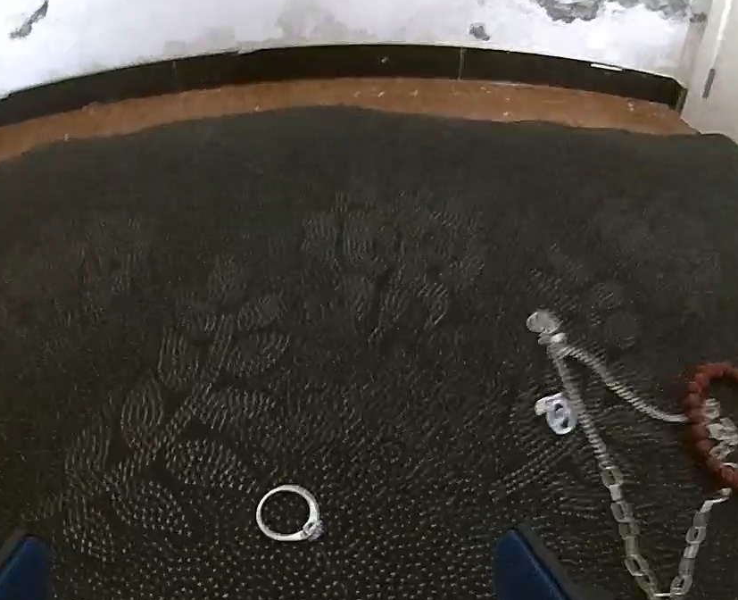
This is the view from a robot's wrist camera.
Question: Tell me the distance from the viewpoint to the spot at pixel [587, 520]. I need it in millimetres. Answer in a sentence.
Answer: The distance between the lens and the spot at pixel [587, 520] is 170 millimetres.

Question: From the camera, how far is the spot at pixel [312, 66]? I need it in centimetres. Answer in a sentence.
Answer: Looking through the camera, the spot at pixel [312, 66] is about 142.7 centimetres away.

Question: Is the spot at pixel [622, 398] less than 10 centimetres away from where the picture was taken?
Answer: No.

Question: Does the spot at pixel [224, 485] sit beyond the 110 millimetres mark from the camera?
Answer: Yes.

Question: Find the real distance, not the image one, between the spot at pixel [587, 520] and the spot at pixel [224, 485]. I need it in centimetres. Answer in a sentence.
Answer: The estimated distance from the spot at pixel [224, 485] to the spot at pixel [587, 520] is 12.7 centimetres.

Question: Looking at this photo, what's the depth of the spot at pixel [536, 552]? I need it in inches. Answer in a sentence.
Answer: The distance between the lens and the spot at pixel [536, 552] is 3.8 inches.

